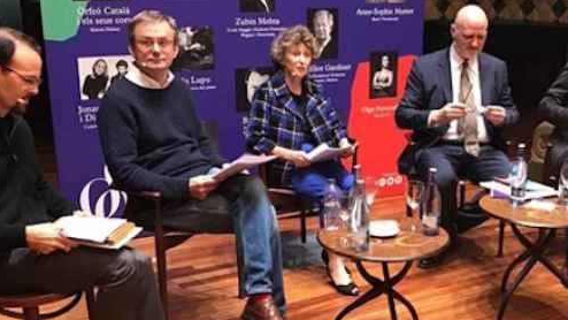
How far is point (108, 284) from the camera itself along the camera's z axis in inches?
86.1

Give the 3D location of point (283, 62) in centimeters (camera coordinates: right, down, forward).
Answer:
(0, -46, 336)

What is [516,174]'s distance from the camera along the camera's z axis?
3.04 meters

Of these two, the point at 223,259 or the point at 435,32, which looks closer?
the point at 223,259

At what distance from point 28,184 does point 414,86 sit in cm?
205

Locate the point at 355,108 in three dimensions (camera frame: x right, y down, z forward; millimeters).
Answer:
(453, -322, 4400)

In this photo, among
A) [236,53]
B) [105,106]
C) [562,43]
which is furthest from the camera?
[562,43]

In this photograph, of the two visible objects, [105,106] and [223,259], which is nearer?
[105,106]

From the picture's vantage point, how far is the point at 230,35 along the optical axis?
3948mm

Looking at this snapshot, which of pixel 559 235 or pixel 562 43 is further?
pixel 562 43

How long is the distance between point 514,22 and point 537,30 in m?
0.30

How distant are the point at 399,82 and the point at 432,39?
3253 millimetres

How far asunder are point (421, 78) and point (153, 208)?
1.57 metres

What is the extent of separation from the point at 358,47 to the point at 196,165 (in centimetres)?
174

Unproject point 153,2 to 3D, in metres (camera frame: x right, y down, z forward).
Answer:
(-0.68, -0.82, 3.72)

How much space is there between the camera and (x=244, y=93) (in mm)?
4063

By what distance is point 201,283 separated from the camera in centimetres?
347

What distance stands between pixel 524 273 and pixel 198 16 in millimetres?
2140

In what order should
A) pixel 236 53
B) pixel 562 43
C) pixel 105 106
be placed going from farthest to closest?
pixel 562 43 → pixel 236 53 → pixel 105 106

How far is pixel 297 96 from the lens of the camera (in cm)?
344

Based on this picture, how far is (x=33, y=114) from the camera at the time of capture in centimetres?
638

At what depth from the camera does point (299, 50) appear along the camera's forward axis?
130 inches

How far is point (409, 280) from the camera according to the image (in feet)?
11.3
